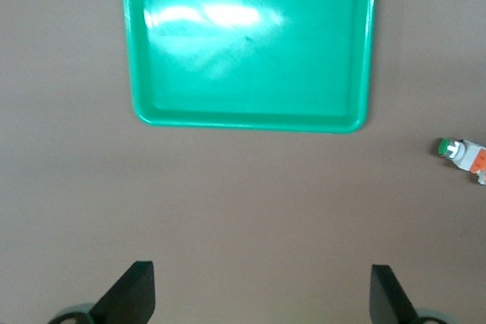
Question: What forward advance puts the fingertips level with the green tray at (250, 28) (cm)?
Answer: ~36.9 cm.

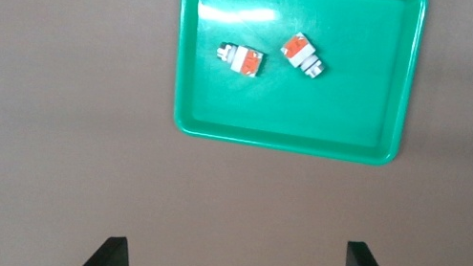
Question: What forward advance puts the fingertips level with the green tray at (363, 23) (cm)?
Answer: ~37.4 cm.

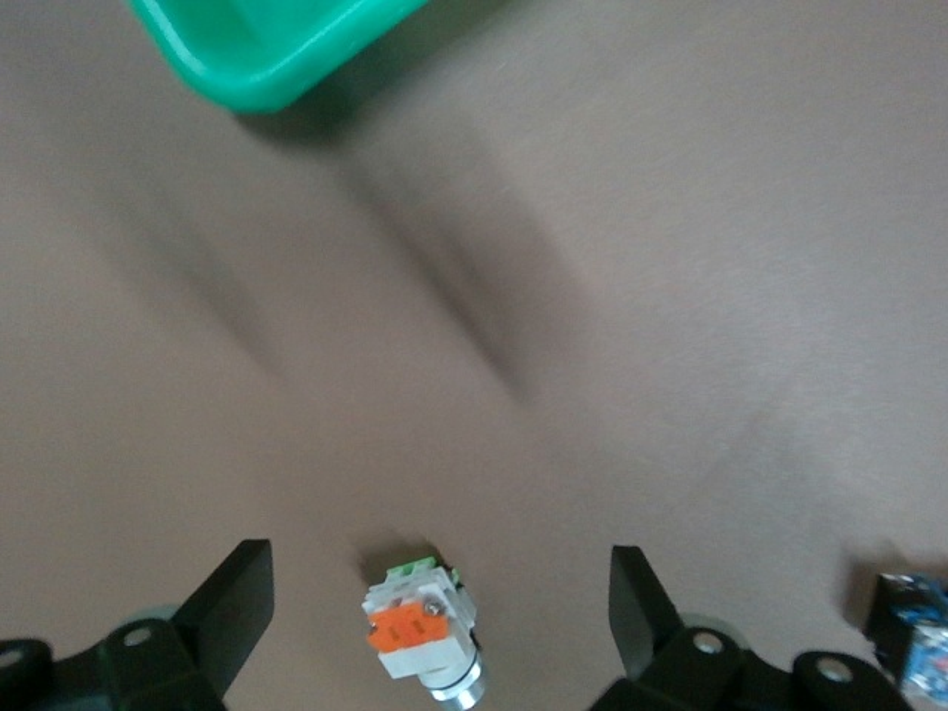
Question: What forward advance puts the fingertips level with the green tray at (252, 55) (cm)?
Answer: ~2.2 cm.

